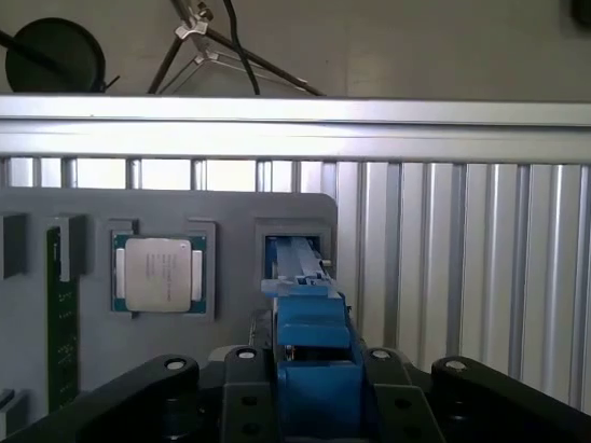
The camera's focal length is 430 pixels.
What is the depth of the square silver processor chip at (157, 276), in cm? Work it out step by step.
Real size ≈ 4.1 cm
Edge pixels: (157, 238), (157, 310)
Size in the image = 310 - 238 = 72 px
Distance = focal length * real size / size in the image = 430 * 4.1 / 72 = 24.5 cm
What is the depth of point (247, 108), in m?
0.255
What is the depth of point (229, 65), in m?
1.037
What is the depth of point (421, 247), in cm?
26.5
